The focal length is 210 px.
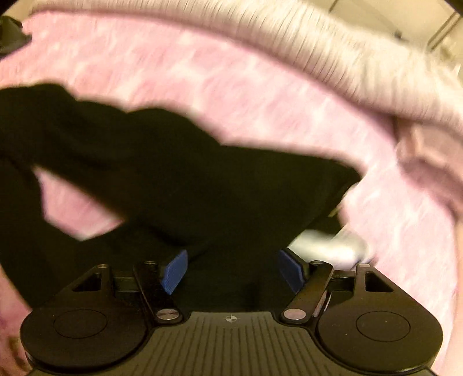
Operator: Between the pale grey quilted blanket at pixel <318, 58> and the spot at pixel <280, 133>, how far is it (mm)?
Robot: 251
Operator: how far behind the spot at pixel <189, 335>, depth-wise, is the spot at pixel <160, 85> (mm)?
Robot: 320
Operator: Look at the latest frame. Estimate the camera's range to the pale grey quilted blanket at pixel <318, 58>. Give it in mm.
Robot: 414
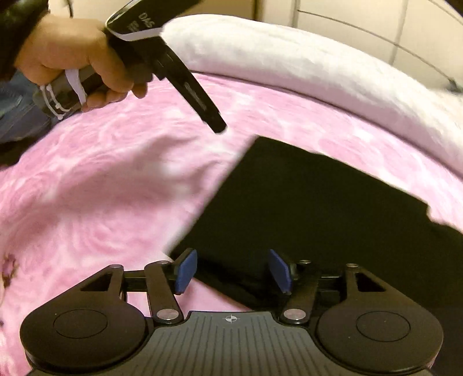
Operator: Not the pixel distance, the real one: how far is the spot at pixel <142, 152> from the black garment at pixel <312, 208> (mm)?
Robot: 212
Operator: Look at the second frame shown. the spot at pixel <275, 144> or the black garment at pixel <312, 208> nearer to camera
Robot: black garment at pixel <312, 208>
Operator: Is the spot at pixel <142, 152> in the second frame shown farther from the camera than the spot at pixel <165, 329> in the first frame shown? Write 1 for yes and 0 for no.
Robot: 1
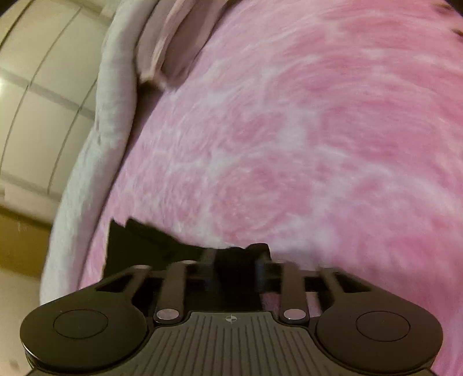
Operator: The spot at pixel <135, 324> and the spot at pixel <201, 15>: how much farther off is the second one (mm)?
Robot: 426
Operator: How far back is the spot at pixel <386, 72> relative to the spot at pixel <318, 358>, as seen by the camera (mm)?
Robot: 127
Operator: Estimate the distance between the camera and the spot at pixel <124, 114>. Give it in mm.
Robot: 571
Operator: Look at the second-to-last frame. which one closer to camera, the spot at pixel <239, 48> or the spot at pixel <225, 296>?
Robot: spot at pixel <225, 296>
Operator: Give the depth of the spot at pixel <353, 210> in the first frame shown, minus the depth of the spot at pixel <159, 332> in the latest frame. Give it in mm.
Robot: 321
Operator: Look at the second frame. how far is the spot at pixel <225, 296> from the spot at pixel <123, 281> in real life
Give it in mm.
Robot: 99
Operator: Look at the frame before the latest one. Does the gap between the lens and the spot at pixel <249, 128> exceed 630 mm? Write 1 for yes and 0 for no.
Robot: 0
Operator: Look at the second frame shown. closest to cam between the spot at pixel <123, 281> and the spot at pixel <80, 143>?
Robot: spot at pixel <123, 281>
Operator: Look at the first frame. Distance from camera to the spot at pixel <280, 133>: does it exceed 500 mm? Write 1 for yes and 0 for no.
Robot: 0
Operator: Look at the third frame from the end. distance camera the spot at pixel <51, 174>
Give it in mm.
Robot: 252
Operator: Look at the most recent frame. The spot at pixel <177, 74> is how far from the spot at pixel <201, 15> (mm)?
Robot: 220
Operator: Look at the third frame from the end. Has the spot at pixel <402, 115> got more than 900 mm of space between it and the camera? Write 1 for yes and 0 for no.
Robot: 0
